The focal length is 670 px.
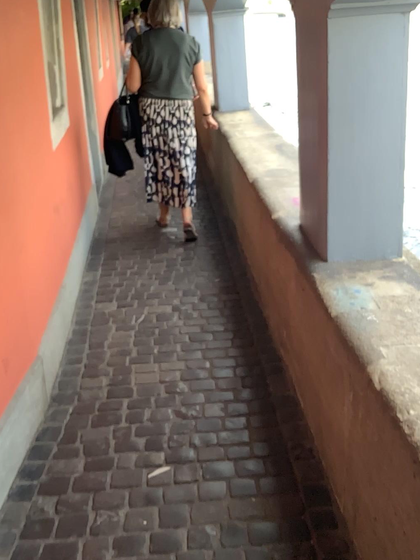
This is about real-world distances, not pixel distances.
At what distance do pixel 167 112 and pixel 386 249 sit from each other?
8.11 feet

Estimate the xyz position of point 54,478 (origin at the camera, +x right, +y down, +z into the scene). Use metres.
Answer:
(-0.52, 0.66, 2.29)

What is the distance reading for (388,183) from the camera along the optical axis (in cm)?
229

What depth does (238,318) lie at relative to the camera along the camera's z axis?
3.38m

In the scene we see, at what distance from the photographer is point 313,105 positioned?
217cm

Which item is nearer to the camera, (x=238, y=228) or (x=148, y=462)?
(x=148, y=462)

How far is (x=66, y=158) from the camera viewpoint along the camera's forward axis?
3767 millimetres

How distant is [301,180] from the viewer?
7.63 ft

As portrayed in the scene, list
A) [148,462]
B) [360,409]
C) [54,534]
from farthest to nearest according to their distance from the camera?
[148,462]
[54,534]
[360,409]

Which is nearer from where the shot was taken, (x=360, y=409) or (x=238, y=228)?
(x=360, y=409)

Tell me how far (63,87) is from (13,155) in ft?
5.09

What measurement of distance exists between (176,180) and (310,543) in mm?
3015

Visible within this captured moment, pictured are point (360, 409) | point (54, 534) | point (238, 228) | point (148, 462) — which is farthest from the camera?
point (238, 228)

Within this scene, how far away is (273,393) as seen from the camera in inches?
107

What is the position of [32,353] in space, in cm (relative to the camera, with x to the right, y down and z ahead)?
(-68, 28, 261)

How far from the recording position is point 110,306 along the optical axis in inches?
140

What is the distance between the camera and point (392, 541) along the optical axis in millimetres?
1555

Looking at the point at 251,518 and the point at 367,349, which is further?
the point at 251,518

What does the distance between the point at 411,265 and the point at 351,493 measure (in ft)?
2.67

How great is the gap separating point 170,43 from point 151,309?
6.18ft

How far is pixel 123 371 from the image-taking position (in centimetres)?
291

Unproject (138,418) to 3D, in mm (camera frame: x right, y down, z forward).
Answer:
(-269, 523, 2586)

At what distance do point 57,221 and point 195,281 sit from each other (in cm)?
91
